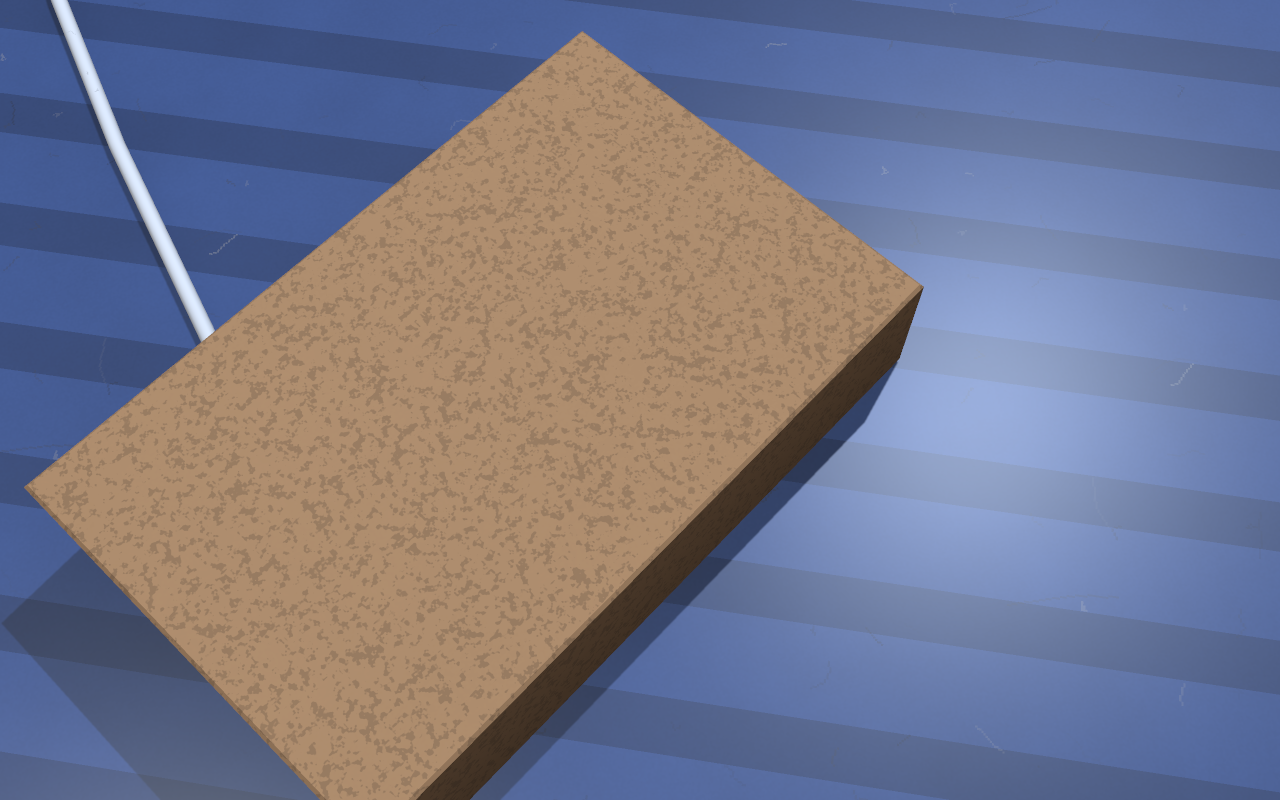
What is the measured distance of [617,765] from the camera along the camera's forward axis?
0.300 m

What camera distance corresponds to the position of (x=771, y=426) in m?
0.297

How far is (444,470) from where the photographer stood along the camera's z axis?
292 mm

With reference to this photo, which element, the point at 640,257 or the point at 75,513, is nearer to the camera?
the point at 75,513

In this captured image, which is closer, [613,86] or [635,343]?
[635,343]

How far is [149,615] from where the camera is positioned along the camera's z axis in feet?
0.915

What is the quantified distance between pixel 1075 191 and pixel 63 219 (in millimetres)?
252

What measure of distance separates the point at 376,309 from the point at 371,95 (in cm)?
9.2

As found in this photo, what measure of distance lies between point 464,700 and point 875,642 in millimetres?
93

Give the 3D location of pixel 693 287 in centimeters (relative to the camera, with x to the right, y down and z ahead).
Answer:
(1.1, -2.4, 31.1)

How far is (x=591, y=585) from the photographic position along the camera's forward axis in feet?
0.923

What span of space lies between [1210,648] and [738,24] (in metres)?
0.197

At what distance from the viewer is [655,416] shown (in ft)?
0.976

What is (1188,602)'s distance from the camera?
31.6 cm

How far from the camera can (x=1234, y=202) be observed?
1.189ft

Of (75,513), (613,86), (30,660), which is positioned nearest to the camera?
(75,513)

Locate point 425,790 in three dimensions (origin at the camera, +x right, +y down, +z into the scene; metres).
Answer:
(-0.039, 0.071, 0.265)

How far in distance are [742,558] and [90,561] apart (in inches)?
5.66

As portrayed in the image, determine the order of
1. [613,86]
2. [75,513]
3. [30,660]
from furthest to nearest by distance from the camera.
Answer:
1. [613,86]
2. [30,660]
3. [75,513]

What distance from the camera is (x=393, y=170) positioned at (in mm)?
367

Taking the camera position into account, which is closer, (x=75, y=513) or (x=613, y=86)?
(x=75, y=513)

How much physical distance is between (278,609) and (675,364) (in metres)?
0.094

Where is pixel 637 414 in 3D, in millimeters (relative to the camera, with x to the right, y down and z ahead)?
(-1, 3, 298)
